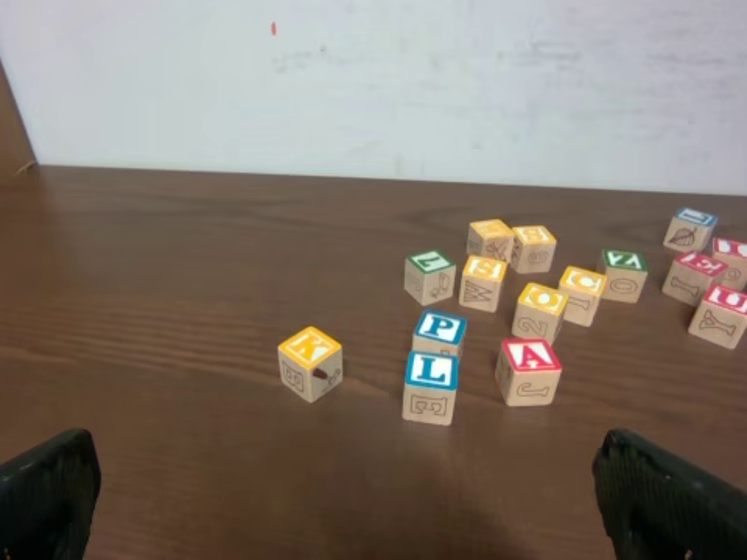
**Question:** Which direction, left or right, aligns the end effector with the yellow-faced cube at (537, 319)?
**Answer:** Should be right.

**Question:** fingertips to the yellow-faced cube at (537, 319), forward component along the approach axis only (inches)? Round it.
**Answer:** 9 in in the pointing direction.

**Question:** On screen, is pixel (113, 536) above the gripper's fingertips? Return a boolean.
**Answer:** False.

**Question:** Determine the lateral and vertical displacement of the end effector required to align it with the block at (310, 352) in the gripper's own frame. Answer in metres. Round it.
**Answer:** You'd move 0.02 m left and 0.11 m down.

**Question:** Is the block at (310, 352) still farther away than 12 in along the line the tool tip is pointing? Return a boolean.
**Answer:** False

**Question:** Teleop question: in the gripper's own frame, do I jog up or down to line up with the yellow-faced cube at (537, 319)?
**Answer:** It's down in the gripper's frame.

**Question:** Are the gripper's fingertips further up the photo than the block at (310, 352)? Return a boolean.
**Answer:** False.

